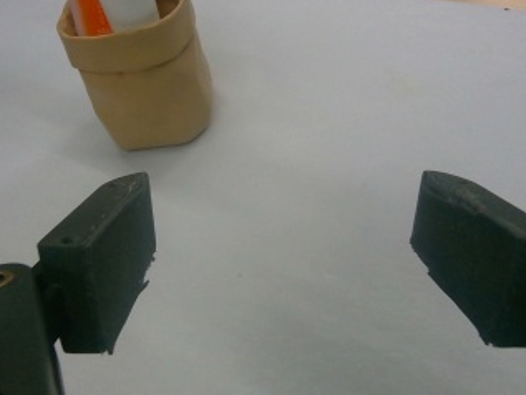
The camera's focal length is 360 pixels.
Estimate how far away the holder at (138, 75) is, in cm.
19.3
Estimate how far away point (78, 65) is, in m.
0.18
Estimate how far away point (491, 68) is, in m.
0.25
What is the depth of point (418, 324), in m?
0.15
